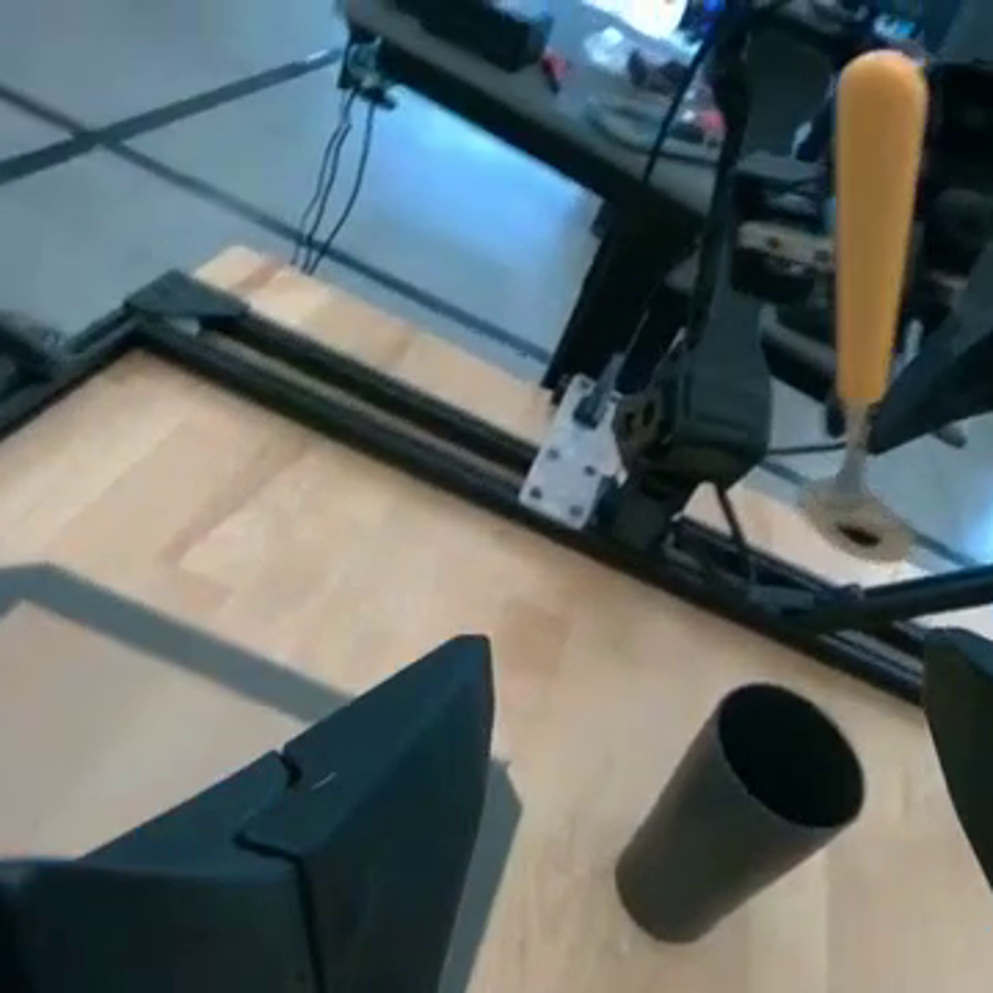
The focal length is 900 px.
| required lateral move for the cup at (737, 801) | right |
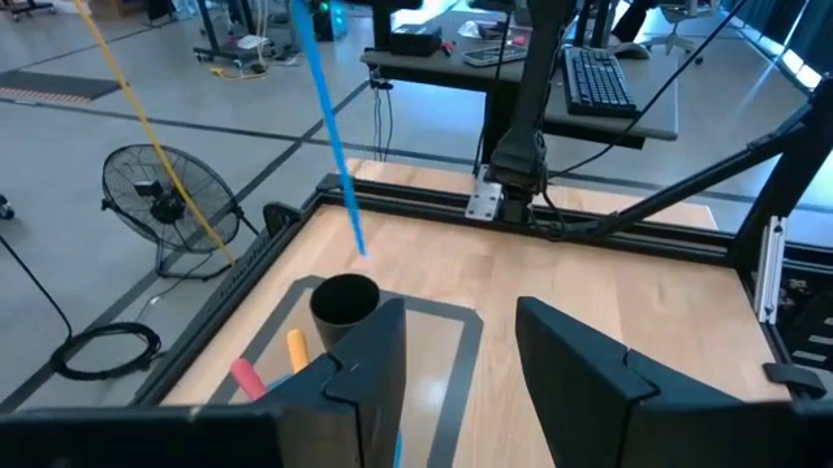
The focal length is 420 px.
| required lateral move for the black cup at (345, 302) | left |
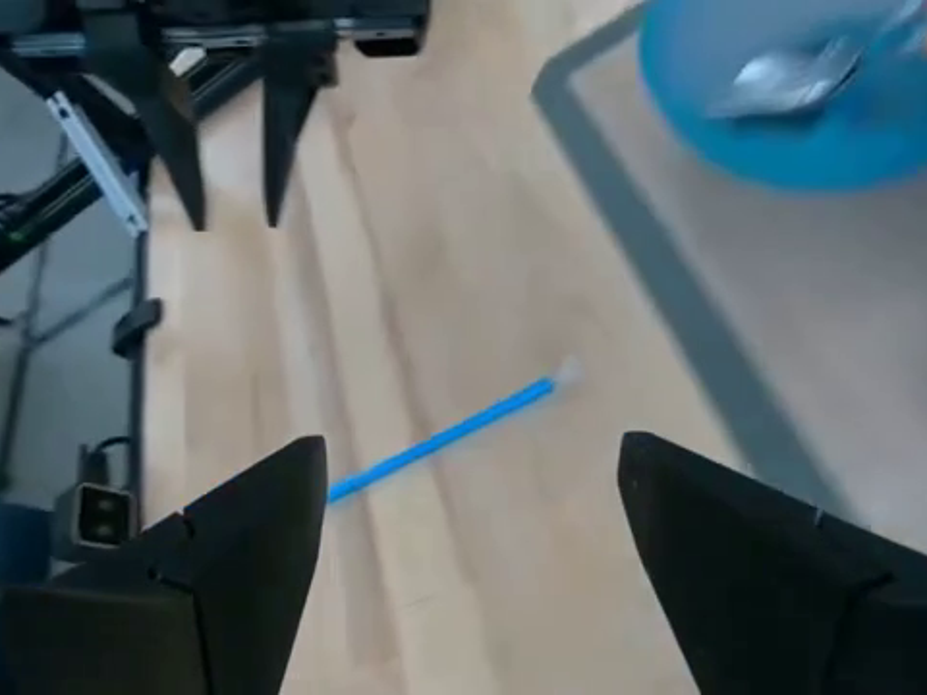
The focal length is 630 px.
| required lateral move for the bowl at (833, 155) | right |
